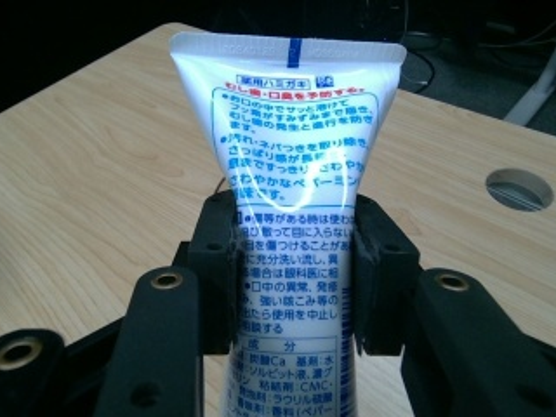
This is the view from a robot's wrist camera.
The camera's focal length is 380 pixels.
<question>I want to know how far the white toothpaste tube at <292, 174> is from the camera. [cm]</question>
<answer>9.0</answer>
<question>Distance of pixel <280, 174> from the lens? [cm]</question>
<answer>9.0</answer>
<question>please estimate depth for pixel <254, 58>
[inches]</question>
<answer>4.0</answer>
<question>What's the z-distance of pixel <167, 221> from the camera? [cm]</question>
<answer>32.8</answer>
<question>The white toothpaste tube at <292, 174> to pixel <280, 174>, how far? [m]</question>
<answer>0.003</answer>
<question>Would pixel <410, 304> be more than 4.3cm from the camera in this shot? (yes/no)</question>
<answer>Yes</answer>
